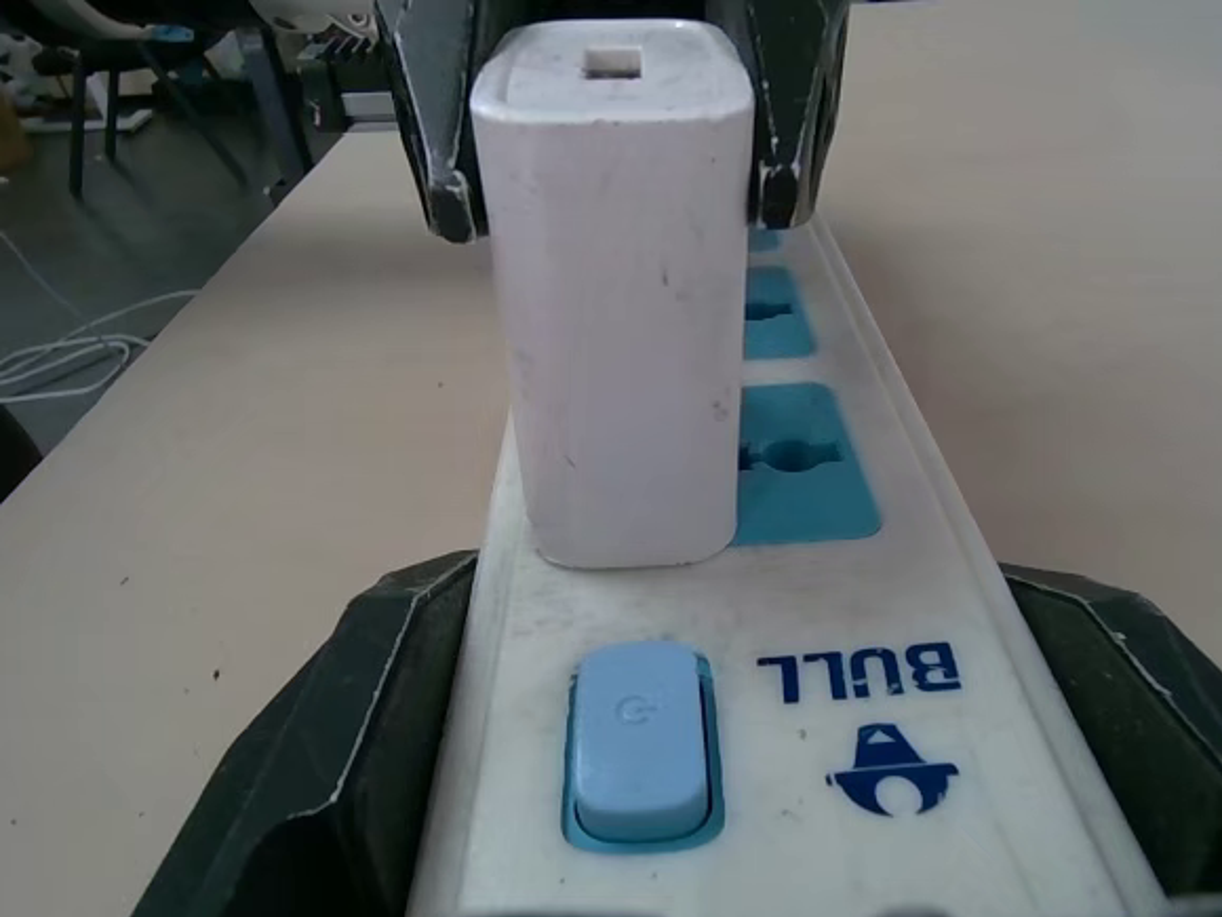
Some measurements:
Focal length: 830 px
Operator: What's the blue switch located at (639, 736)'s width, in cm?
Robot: My estimate is 1.1 cm.
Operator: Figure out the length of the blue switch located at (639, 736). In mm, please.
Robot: It measures roughly 17 mm.
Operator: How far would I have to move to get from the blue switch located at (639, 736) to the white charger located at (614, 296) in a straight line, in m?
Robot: The distance is about 0.038 m.
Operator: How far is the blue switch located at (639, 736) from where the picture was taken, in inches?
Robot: 2.7 in.
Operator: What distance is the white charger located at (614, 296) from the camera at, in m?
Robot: I'd say 0.073 m.
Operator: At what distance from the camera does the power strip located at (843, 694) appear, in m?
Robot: It's 0.075 m away.
